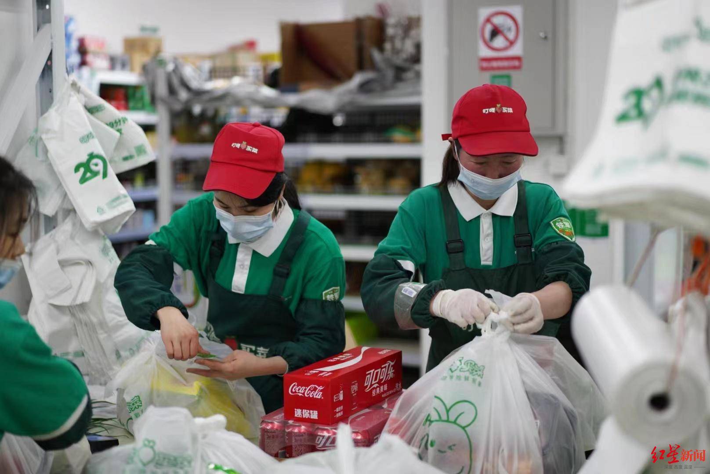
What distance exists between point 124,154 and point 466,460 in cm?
177

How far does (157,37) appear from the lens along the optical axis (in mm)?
8828

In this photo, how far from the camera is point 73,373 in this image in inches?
55.6

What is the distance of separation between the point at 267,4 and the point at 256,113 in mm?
5403

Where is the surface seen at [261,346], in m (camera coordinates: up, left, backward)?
(-0.32, 0.27, -2.19)

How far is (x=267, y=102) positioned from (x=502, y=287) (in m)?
3.34

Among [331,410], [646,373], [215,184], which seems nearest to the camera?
[646,373]

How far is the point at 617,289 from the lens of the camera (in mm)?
1110

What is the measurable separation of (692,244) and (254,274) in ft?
4.31

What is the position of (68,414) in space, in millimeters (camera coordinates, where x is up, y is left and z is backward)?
(-329, 530, -1396)

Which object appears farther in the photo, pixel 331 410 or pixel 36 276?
pixel 36 276

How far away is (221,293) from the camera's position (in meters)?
2.21

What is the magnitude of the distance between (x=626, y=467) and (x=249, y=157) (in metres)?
1.28

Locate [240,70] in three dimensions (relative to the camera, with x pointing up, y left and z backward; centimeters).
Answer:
(148, 102, -669)

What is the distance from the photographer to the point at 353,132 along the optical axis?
5125 mm

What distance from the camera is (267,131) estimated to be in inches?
83.0

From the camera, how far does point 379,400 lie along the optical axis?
1.88 m

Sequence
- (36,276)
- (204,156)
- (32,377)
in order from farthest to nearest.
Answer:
(204,156) → (36,276) → (32,377)

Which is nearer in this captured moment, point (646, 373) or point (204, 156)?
point (646, 373)

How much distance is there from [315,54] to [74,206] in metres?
2.94

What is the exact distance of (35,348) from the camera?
1344 mm

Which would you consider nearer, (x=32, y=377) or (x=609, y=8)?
(x=32, y=377)

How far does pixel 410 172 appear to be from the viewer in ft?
16.3
